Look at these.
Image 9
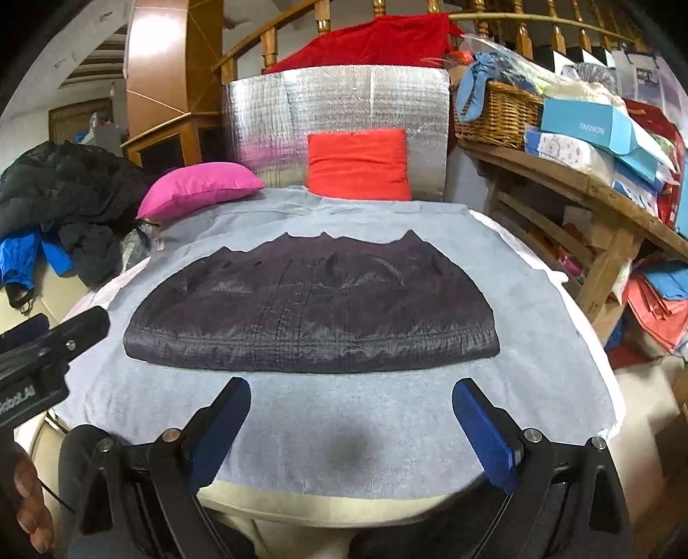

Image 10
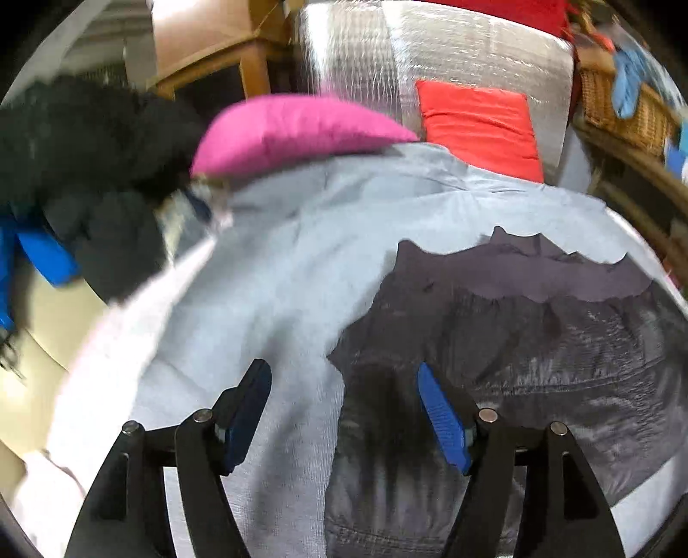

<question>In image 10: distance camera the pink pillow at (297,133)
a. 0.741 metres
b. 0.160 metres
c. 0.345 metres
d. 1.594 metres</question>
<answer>c</answer>
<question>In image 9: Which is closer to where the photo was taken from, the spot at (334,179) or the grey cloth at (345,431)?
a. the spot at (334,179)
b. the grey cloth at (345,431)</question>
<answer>b</answer>
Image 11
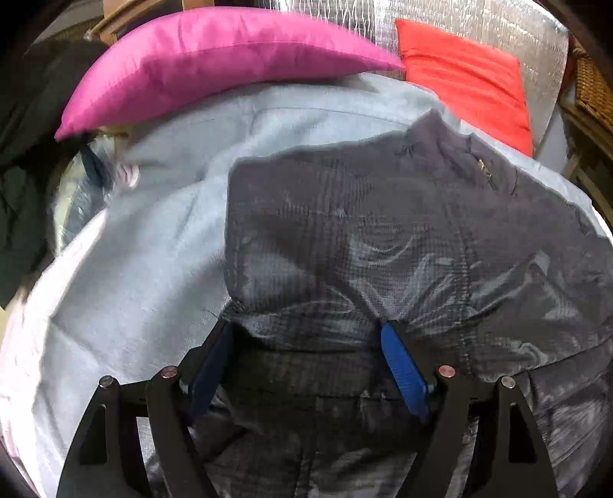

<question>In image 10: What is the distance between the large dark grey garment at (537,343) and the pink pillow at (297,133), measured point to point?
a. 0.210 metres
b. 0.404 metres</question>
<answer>b</answer>
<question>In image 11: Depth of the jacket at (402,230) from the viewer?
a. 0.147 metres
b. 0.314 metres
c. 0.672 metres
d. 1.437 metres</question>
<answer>a</answer>
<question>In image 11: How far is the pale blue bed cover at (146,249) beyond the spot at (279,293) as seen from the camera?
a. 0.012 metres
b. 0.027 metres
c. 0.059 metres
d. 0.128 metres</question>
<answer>c</answer>
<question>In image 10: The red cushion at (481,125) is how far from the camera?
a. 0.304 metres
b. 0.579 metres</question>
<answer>b</answer>
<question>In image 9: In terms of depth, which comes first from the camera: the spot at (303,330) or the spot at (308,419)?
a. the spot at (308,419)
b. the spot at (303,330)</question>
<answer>a</answer>
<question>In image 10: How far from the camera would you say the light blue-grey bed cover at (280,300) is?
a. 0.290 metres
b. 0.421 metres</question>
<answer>a</answer>
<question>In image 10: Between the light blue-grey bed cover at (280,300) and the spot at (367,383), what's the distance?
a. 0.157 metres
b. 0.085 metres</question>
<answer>a</answer>
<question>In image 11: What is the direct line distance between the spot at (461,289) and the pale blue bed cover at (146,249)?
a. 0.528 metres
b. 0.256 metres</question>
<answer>b</answer>
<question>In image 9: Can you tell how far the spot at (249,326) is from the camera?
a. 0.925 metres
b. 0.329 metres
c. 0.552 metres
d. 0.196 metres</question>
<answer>b</answer>
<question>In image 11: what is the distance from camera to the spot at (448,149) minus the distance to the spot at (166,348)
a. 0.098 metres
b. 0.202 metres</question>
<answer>a</answer>
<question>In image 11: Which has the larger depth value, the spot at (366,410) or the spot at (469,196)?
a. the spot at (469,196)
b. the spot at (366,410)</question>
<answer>a</answer>
